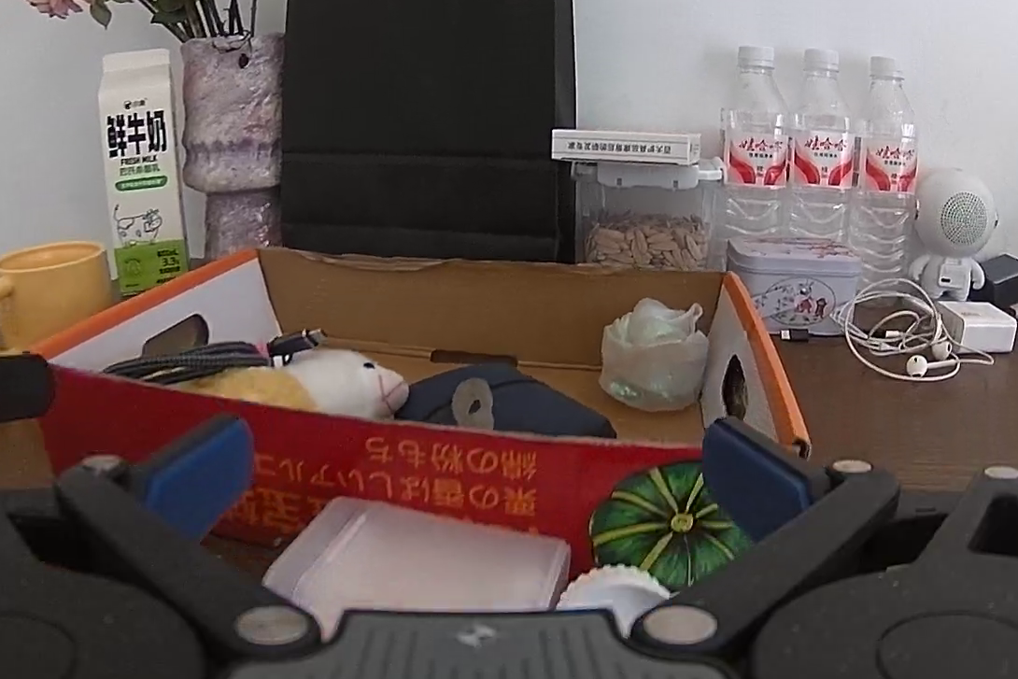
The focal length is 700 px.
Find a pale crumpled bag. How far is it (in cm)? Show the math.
Pixel: (652, 350)
Edges: (648, 412), (659, 301)
Size in pixels = sqrt((659 - 648)^2 + (412 - 301)^2) = 112 px
True size ≈ 6.3 cm
Distance from the camera = focal length * true size / size in pixels = 700 * 6.3 / 112 = 39.4 cm
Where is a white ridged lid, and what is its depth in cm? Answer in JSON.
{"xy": [610, 593], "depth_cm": 19.0}
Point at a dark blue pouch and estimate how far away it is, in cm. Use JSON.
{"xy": [507, 406], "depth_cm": 29.5}
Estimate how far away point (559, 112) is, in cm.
54.4
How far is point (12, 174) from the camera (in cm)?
86.4
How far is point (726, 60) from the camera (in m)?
0.60
